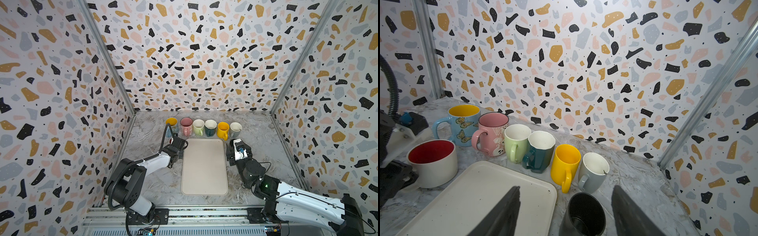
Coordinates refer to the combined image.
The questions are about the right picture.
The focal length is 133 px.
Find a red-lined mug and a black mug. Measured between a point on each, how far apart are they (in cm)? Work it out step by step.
Red-lined mug: pixel (434, 163), depth ≈ 29.9 cm
Black mug: pixel (584, 214), depth ≈ 32.1 cm
Offset in the image plane ≈ 36.3 cm
Depth offset = 32.1 − 29.9 = 2.2 cm
Distance = √(offset in the image plane² + depth offset²) = √(36.3² + 2.2²) = 36.4 cm
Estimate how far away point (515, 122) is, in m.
0.65
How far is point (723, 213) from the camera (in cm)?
40.2
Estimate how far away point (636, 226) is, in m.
0.06
